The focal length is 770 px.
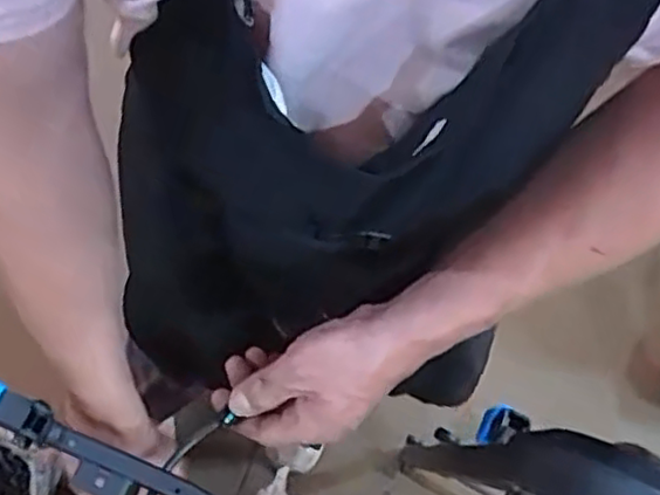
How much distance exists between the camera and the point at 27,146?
0.441 meters

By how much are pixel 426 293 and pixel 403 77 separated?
0.541ft

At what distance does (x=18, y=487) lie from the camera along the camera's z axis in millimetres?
682

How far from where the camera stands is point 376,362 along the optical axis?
50.2 centimetres

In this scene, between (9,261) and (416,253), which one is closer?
(9,261)

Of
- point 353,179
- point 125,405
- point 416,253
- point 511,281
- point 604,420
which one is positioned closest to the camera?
point 353,179

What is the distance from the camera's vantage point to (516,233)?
49.4 centimetres

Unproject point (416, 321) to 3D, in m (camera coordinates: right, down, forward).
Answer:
(0.055, 0.048, 0.500)

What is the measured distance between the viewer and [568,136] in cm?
49.9

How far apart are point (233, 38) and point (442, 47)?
98 millimetres

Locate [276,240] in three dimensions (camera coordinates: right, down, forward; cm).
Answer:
(-4.2, -0.5, 59.8)

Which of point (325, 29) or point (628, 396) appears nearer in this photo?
point (325, 29)

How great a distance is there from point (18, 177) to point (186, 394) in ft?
2.777

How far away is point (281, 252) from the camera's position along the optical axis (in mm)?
623

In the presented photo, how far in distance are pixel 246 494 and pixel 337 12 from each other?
113.0 cm

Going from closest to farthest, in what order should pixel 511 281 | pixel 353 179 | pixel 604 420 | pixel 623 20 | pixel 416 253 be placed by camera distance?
1. pixel 623 20
2. pixel 353 179
3. pixel 511 281
4. pixel 416 253
5. pixel 604 420

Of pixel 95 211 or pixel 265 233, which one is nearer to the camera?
pixel 95 211

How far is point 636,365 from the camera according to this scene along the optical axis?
1566 millimetres

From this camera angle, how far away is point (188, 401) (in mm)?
1236

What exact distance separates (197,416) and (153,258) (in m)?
0.581

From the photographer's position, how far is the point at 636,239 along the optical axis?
0.470 m

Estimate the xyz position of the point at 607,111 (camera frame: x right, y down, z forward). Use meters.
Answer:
(0.167, -0.082, 0.487)

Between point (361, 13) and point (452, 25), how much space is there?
4.2 centimetres
